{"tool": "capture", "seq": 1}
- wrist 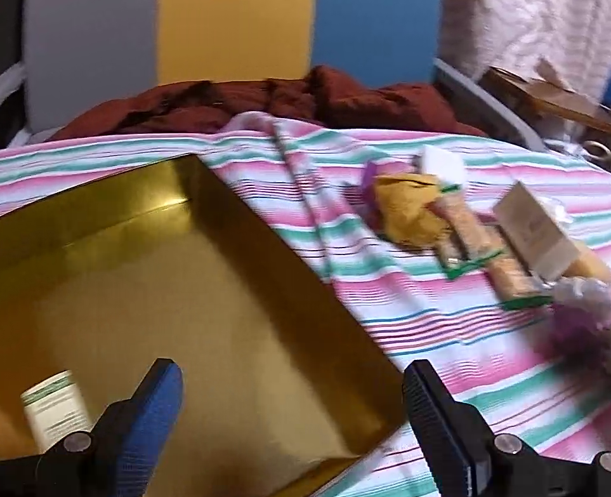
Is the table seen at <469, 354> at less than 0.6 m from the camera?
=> Yes
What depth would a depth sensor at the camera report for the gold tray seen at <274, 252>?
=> 0.268 m
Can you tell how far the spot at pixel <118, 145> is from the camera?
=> 0.429 m
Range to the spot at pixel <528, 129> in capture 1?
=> 0.756 m
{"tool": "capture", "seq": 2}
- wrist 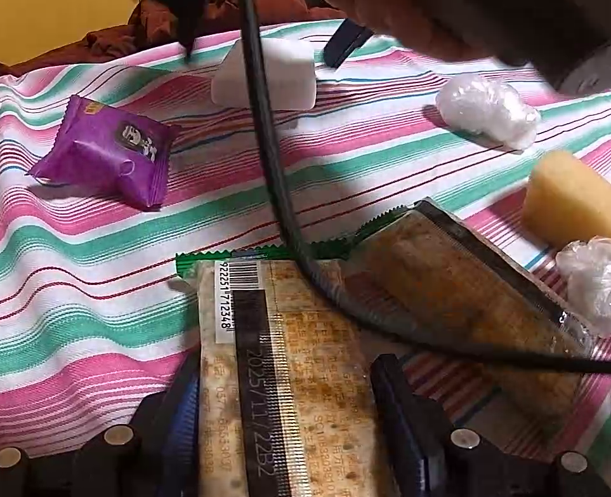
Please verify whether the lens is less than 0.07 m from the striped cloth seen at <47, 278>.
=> No
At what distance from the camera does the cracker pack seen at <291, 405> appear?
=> 0.094 m
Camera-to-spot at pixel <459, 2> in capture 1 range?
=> 0.921 m
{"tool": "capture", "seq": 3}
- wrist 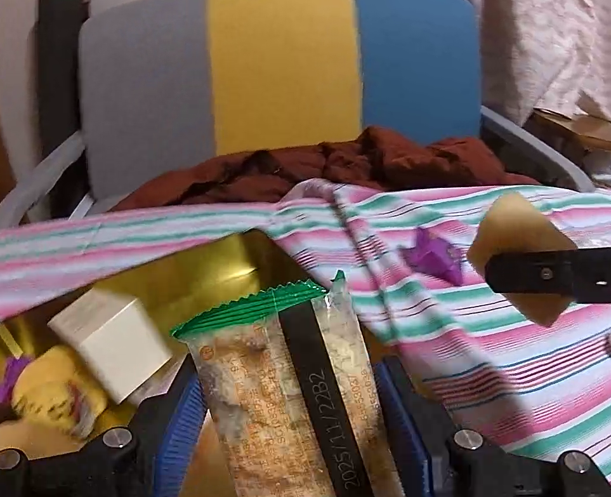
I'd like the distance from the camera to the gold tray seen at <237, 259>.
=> 0.372 m
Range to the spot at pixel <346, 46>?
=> 0.909 m
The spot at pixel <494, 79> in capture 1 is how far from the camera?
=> 0.981 m
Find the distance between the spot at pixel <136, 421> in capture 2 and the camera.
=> 0.078 m
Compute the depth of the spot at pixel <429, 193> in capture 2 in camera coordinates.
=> 0.195 m
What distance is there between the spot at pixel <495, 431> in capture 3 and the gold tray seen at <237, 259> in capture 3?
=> 0.273 m
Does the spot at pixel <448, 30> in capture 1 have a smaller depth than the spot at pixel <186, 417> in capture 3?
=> No
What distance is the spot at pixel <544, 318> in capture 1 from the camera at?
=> 0.317 m
